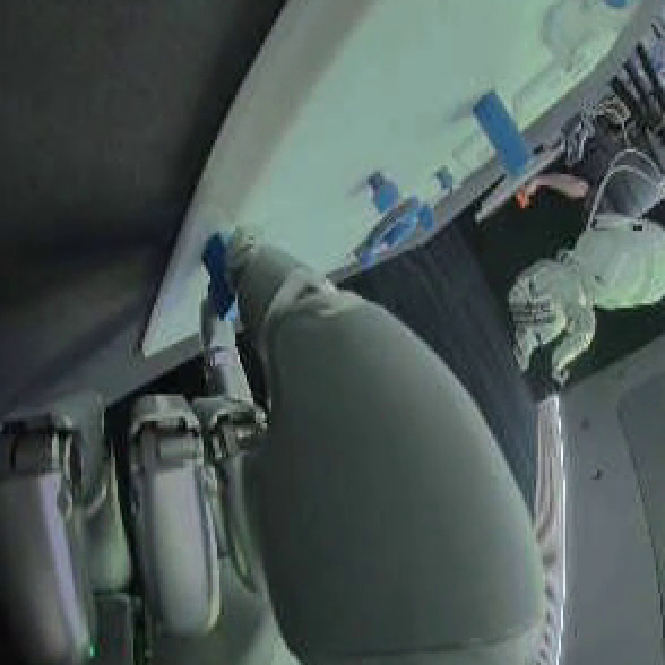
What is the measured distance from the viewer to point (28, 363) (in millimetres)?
89

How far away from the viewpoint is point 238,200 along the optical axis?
92 millimetres

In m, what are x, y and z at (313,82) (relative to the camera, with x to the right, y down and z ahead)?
(-0.004, -0.050, 0.068)

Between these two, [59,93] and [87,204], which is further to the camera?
[87,204]

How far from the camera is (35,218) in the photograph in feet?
0.181

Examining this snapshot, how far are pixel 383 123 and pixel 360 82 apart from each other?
3.1 centimetres

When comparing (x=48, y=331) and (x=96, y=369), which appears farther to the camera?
(x=96, y=369)

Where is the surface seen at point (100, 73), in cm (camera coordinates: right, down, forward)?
(-4.8, -4.6, 4.5)

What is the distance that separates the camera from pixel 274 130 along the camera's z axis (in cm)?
7.7

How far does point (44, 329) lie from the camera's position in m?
0.086

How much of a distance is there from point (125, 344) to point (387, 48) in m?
0.169

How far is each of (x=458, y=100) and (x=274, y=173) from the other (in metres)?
0.095

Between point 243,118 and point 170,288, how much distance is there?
0.075 metres

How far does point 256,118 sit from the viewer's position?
3.06 inches

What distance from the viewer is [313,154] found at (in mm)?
95

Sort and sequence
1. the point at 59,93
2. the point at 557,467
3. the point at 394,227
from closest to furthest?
the point at 59,93 < the point at 394,227 < the point at 557,467

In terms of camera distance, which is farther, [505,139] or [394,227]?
[394,227]

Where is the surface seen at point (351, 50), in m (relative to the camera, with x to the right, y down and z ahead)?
(0.006, -0.055, 0.064)

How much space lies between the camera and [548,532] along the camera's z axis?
1.457 meters

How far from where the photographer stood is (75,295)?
89 mm

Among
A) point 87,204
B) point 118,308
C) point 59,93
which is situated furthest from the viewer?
point 118,308

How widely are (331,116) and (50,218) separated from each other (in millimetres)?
84

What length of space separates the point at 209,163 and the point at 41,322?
0.081 metres
